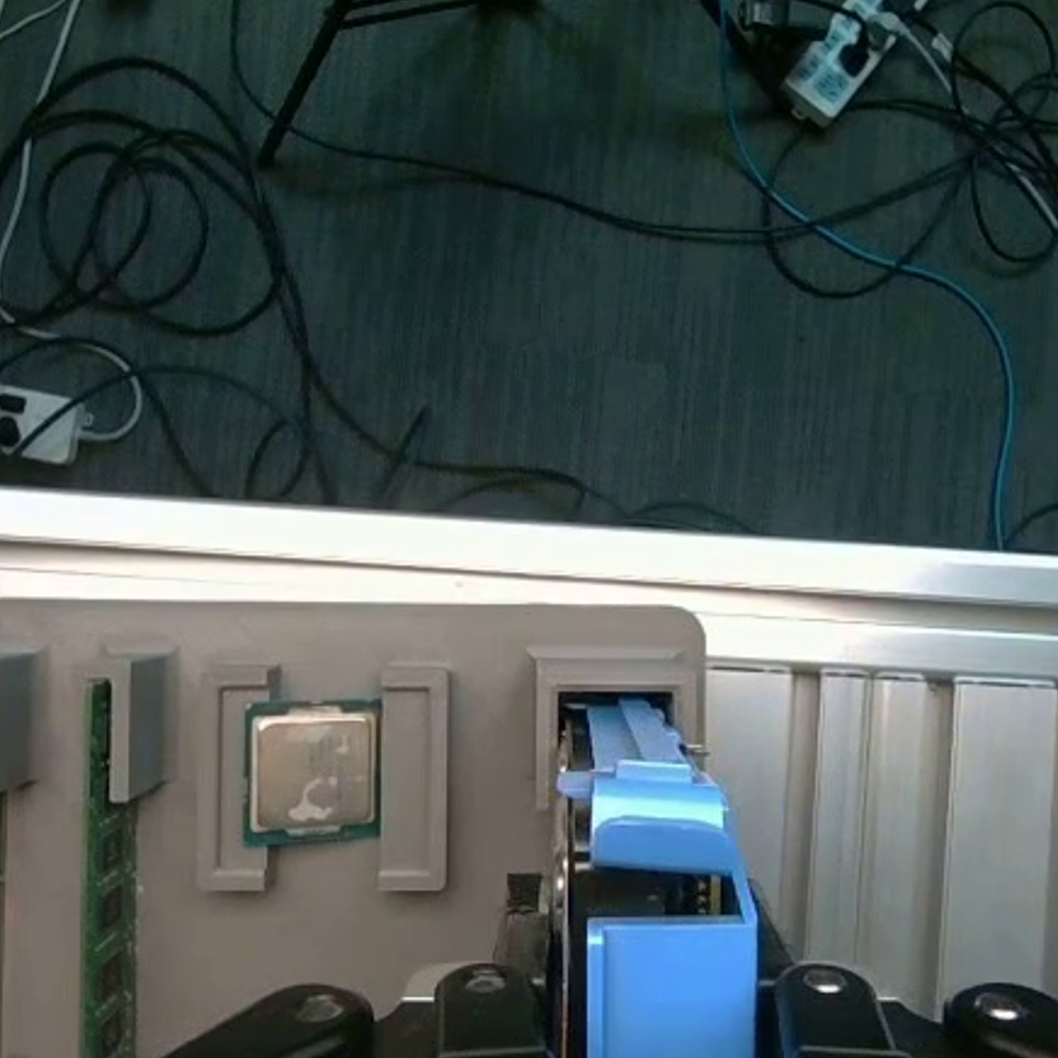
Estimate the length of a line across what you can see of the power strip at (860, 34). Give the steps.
Physical size ~ 7.2 cm
Edges: (836, 15), (884, 53)
Apparent size = sqrt((884 - 836)**2 + (53 - 15)**2) = 61 px
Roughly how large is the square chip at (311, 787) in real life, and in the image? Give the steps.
Physical size ~ 3.6 cm
Edges: (311, 704), (311, 838)
Apparent size = 838 - 704 = 134 px
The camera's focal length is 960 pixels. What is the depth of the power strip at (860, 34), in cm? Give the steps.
Distance from the camera = focal length * physical size / apparent size = 960 * 7.2 / 61 = 113.3 cm
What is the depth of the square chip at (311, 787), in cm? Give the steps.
Distance from the camera = focal length * physical size / apparent size = 960 * 3.6 / 134 = 25.8 cm
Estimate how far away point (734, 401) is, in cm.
113.7
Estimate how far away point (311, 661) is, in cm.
26.3
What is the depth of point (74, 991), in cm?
25.8
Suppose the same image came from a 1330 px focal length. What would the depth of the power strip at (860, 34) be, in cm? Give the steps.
Distance from the camera = focal length * physical size / apparent size = 1330 * 7.2 / 61 = 157.0 cm
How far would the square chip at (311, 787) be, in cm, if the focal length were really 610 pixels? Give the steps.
Distance from the camera = focal length * physical size / apparent size = 610 * 3.6 / 134 = 16.4 cm
